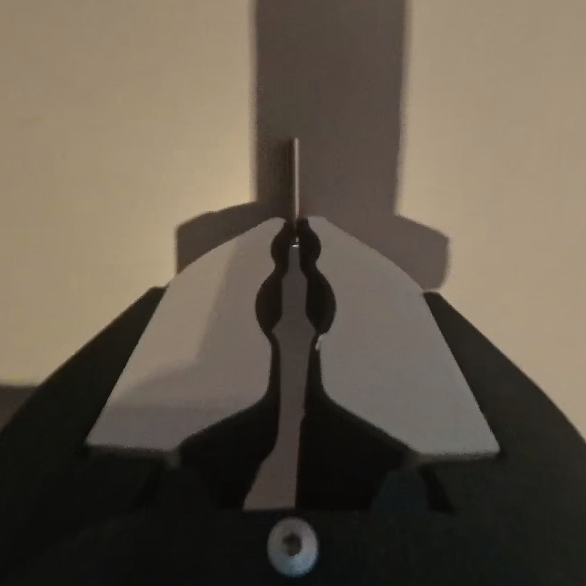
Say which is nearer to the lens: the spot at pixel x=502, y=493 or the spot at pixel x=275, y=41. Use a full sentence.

Looking at the spot at pixel x=502, y=493 and the spot at pixel x=275, y=41, the camera sits closer to the spot at pixel x=502, y=493.

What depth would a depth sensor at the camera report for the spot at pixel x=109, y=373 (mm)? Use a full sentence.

The depth at the spot at pixel x=109, y=373 is 76 mm.

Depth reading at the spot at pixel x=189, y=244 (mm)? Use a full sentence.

The distance between the lens and the spot at pixel x=189, y=244 is 147 mm.

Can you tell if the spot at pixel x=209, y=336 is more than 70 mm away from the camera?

yes

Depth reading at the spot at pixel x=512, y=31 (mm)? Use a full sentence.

Along the camera's viewing axis, the spot at pixel x=512, y=31 is 126 mm out.

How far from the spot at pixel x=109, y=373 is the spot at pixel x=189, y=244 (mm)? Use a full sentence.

The direct distance between the spot at pixel x=189, y=244 and the spot at pixel x=109, y=373 works out to 77 mm.

